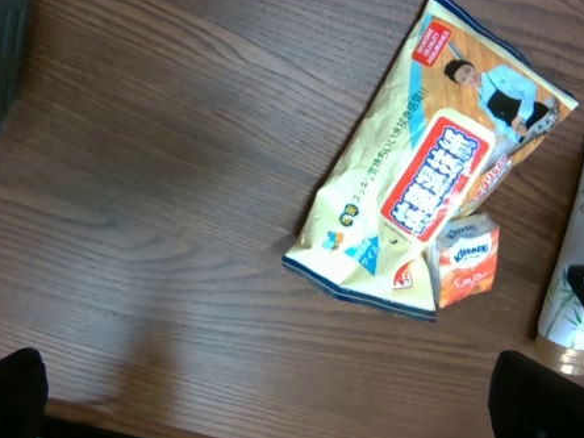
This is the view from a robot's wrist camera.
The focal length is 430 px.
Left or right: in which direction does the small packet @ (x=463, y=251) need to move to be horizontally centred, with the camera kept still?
left
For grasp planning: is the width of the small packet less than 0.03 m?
no
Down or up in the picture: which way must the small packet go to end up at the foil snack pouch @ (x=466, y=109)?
up
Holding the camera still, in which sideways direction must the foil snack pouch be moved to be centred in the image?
left
